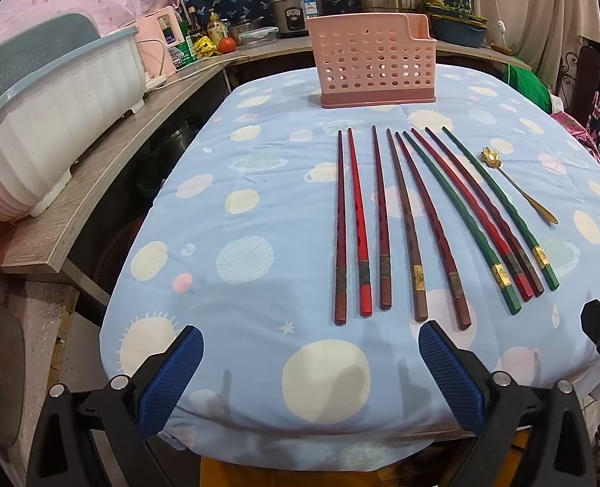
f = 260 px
**Question:** Does the point at (480, 244) lie farther from the camera than the point at (159, 269)? Return a boolean.
**Answer:** false

**Question:** In this photo, does the point at (504, 189) lie less than 100 mm from the point the shot was taken from? Return a boolean.
**Answer:** false

**Question:** distance camera the point at (105, 254)
Measure in millimetres. Reply in plain English.
**Answer:** Estimated at 539 mm.

**Question:** How far back from the lens is the point at (397, 287) (millimetres)? Reply in plain English.
**Answer:** I'd say 167 mm.

**Question:** Which one is more in the foreground, the point at (251, 188) or the point at (434, 292)? Reply in plain English.
**Answer:** Going with the point at (434, 292).

